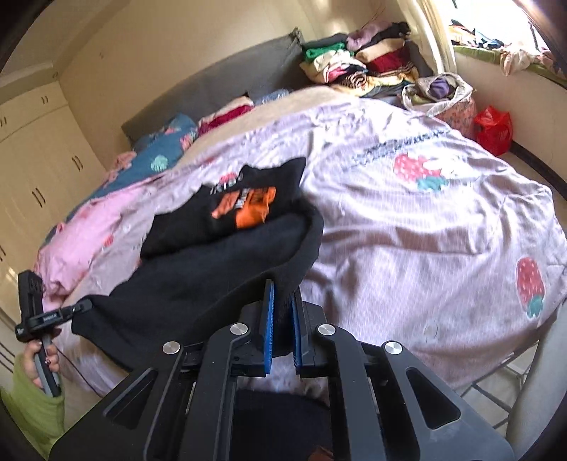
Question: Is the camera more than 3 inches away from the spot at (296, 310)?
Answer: yes

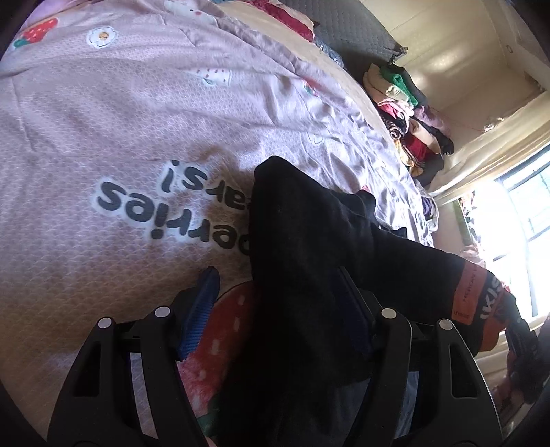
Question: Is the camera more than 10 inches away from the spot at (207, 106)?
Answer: no

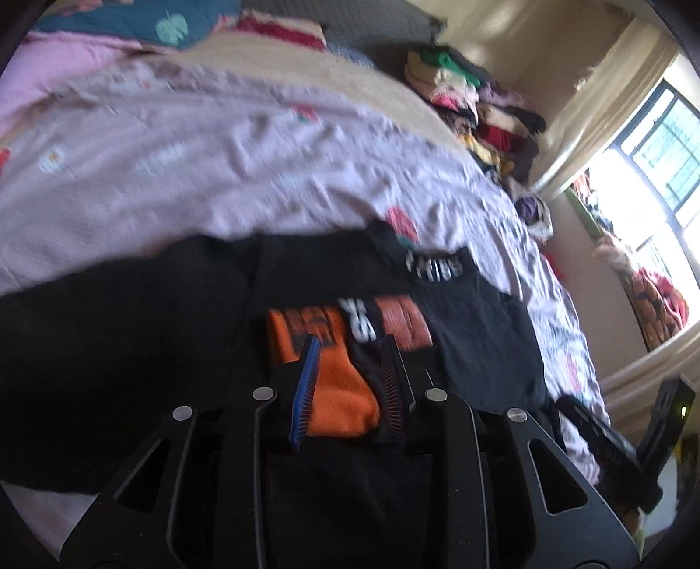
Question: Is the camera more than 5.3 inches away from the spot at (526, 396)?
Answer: yes

